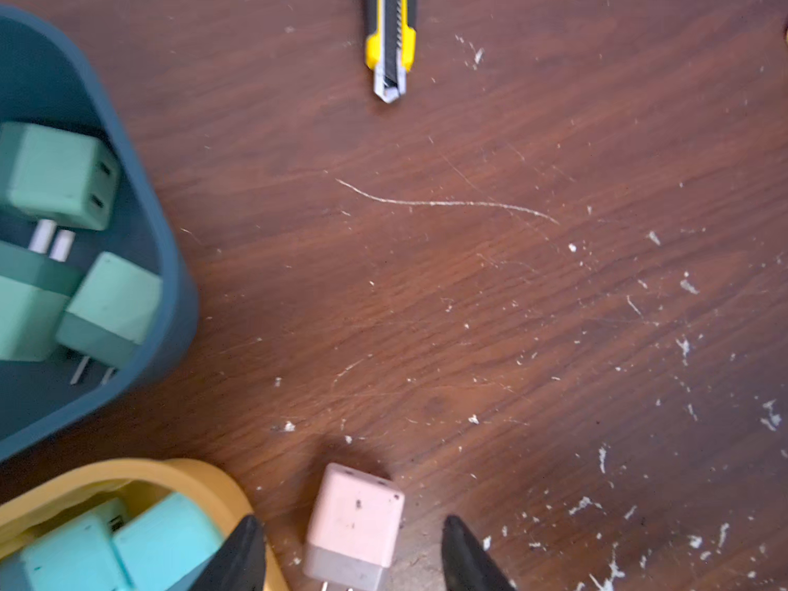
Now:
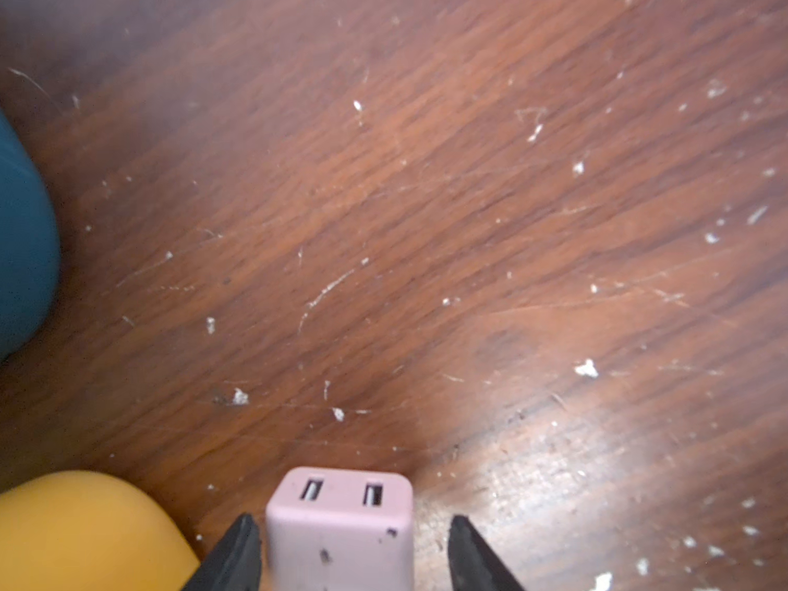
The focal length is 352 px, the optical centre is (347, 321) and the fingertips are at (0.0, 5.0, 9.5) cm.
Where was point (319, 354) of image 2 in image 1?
[340, 404]
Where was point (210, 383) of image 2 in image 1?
[272, 417]
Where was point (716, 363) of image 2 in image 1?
[526, 419]
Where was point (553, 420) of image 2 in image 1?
[459, 446]
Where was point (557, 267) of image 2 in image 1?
[459, 368]
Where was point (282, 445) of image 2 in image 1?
[312, 458]
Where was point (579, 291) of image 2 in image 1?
[468, 380]
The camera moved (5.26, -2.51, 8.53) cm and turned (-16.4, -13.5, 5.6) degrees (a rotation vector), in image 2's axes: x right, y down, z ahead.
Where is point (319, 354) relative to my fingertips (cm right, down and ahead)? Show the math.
In image 1: (340, 404)
Lens distortion: small
Without the rotation = (340, 404) rotated by (16.4, 13.5, -5.6) degrees = (427, 298)
Shift in x = 427 − 319 = 108 px
Pixels from centre = 427 − 347 = 80 px
Depth = (focal length × move right − pixels from centre × move ahead) ÷ shift = (352 × 5.26 − 80 × 8.53) ÷ 108 = (1851.52 − 682.4) ÷ 108 = 1169.12 ÷ 108 = 10.8 cm
Right of the camera = (x − centre x) × depth ÷ focal length = (319 − 347) × 10.8 ÷ 352 = -0.9 cm
Down from the camera = (y − centre y) × depth ÷ focal length = (354 − 321) × 10.8 ÷ 352 = 1.0 cm
Offset = (right, down, depth) − fingertips = (-0.9, 1.0, 10.8) − (0.0, 5.0, 9.5) = (-0.9, -4.0, 1.3) cm
Between the fingers? no
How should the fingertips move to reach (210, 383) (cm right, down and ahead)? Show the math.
In image 1: (272, 417)
Lens distortion: small
Without the rotation = (272, 417) rotated by (16.4, 13.5, -5.6) degrees = (362, 315)
Shift in x = 362 − 210 = 152 px
Pixels from centre = 362 − 347 = 15 px
Depth = (focal length × move right − pixels from centre × move ahead) ÷ shift = (352 × 5.26 − 15 × 8.53) ÷ 152 = (1851.52 − 127.95) ÷ 152 = 1723.57 ÷ 152 = 11.3 cm
Right of the camera ≈ -4.4 cm
Down from the camera ≈ 1.8 cm
Offset = (right, down, depth) − fingertips = (-4.4, 1.8, 11.3) − (0.0, 5.0, 9.5) = (-4.4, -3.2, 1.8) cm
Between the fingers? no
